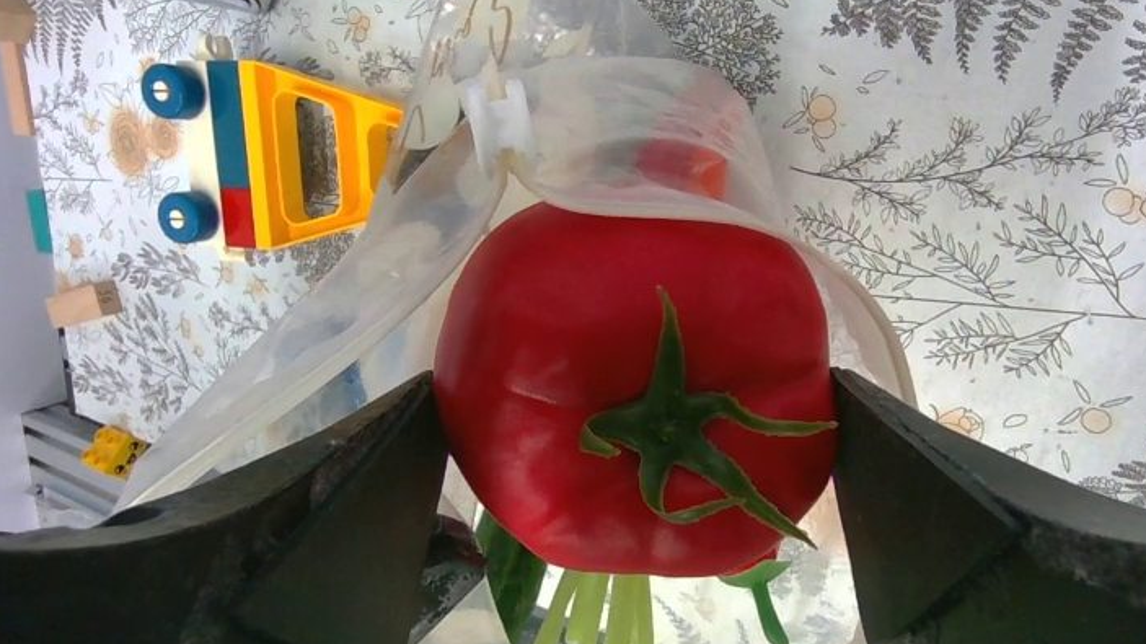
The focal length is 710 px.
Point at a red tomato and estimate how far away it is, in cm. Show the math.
Location: (550, 341)
Endpoints: (616, 573), (656, 220)
Span in pixels = √((656 - 616)² + (573 - 220)²) = 355 px
Actual span ≈ 6.0 cm
Distance = focal length × actual span / span in pixels = 710 × 6.0 / 355 = 12.0 cm
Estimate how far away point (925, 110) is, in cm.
25.3
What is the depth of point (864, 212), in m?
0.269
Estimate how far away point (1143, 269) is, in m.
0.233
